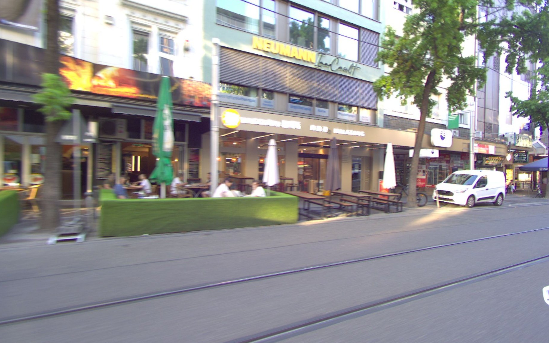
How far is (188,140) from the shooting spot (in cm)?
1286

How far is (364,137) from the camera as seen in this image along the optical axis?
48.9ft

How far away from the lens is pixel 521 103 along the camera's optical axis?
22.0 metres

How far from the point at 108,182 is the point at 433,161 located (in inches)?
842

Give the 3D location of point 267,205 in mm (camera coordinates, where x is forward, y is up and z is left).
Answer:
(8887, -977, 207)

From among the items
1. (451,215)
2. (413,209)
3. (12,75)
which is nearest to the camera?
(12,75)

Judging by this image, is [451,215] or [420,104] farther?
[420,104]

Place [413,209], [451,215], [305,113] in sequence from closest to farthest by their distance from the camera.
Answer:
[451,215], [413,209], [305,113]

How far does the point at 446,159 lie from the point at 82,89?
23.8 meters

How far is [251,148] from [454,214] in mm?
8966

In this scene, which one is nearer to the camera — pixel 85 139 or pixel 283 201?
pixel 85 139

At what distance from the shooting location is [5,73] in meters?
8.20

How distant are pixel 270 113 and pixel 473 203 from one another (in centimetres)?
1155

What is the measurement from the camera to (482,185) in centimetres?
1541

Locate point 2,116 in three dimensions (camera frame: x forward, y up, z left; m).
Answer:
(9.96, 1.79, 9.27)

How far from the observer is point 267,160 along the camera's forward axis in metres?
9.80

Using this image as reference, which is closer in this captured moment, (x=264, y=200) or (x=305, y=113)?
(x=264, y=200)

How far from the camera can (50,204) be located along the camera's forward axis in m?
7.07

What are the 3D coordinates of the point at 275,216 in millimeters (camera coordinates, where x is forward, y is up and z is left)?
(9034, -1315, -18)

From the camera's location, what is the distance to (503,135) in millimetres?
25529

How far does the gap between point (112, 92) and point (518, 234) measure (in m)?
12.3

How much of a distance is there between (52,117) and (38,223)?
247 cm

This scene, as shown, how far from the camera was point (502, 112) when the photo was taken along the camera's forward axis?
27299 millimetres
